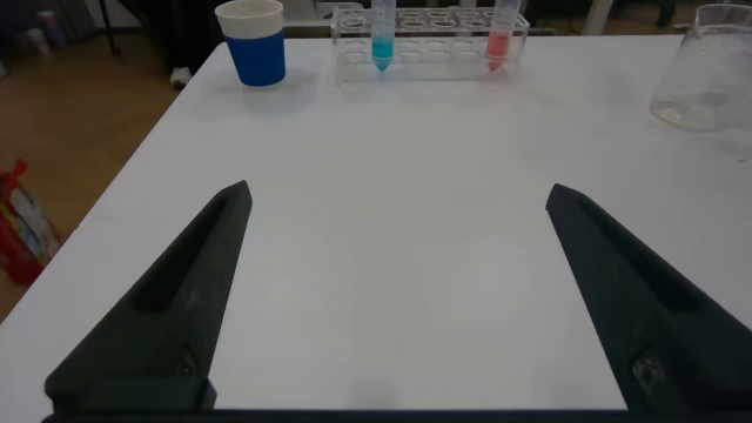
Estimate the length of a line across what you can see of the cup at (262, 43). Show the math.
Real span: about 6.3 cm
Edge pixels: (228, 45), (283, 42)
Span in pixels = sqrt((283 - 228)^2 + (45 - 42)^2) = 55 px
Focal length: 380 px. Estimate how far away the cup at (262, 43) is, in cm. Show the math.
Distance from the camera = focal length * real span / span in pixels = 380 * 6.3 / 55 = 43.5 cm
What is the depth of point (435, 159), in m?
0.38
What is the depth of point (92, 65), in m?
2.31
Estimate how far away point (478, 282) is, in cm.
27.0
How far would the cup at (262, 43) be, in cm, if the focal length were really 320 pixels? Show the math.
Distance from the camera = focal length * real span / span in pixels = 320 * 6.3 / 55 = 36.7 cm
